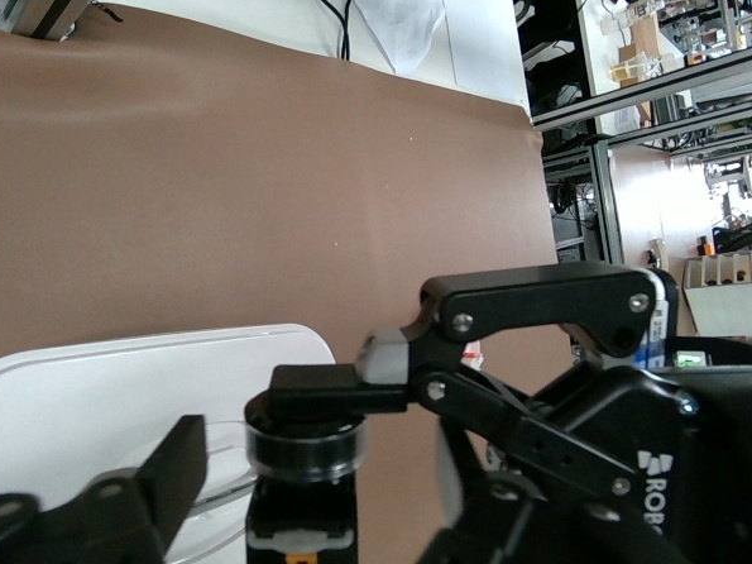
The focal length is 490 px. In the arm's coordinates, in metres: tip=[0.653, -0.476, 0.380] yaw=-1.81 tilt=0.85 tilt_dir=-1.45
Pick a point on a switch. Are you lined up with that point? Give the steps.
Switch: pixel (302, 463)
Where the gripper would land if lowered vertically: (84, 407)
Gap right in the picture ≈ -0.022 m, after correcting for the viewing angle (in raw pixels, the point is right of the landing spot)
Gap up in the picture ≈ 0.003 m
Picture right, in the arm's axes = (cos(yaw), sin(yaw)) = (cos(-1.81), sin(-1.81)) = (-0.237, -0.972)
Picture up, in the arm's axes = (-sin(yaw), cos(yaw)) = (0.972, -0.237)
Move = gap right × picture right + gap up × picture up = -0.022 × (-0.237, -0.972) + 0.003 × (0.972, -0.237) = (0.008, 0.021) m
New position = tip + move = (0.653, -0.476) + (0.008, 0.021) = (0.661, -0.455) m
Length of the move = √(0.008² + 0.021²) = 0.022 m
Lined up (within 0.02 m)? 0.022 ≥ 0.02, so no
